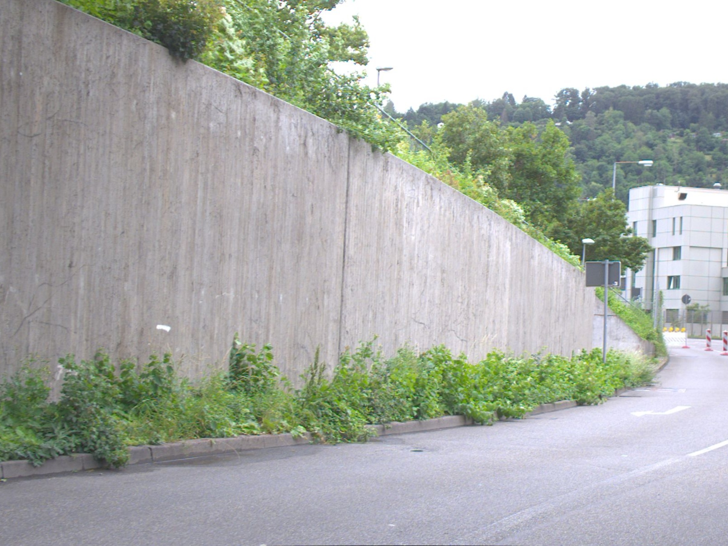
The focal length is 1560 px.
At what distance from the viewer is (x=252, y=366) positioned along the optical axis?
17380mm

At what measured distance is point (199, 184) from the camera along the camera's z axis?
16.2 m

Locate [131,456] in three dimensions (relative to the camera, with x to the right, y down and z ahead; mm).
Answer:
(-1805, 1419, 12154)

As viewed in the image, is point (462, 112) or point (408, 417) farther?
point (462, 112)

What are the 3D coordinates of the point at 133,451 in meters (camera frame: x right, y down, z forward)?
(-1.83, 1.41, 12.43)

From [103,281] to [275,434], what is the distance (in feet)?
7.27

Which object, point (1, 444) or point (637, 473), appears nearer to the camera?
point (1, 444)

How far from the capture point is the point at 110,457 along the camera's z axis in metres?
12.3

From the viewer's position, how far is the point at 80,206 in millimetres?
14341

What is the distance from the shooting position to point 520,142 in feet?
167

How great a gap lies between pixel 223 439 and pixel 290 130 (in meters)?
5.03

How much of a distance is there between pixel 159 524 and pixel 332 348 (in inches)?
400

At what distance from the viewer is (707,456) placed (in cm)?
1620

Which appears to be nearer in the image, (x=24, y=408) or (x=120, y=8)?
(x=24, y=408)

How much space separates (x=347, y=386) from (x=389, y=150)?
530 centimetres

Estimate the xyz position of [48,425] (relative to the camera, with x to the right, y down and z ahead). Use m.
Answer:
(-2.52, 1.20, 12.48)

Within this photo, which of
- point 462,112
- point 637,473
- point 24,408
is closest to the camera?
point 24,408

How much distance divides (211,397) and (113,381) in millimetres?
3738

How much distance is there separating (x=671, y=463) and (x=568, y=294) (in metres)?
20.5

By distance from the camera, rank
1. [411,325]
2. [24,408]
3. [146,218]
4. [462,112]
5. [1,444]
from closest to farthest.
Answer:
1. [1,444]
2. [24,408]
3. [146,218]
4. [411,325]
5. [462,112]

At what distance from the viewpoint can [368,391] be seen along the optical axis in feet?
56.8

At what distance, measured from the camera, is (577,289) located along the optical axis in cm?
3699

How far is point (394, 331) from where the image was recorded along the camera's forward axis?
2169 cm
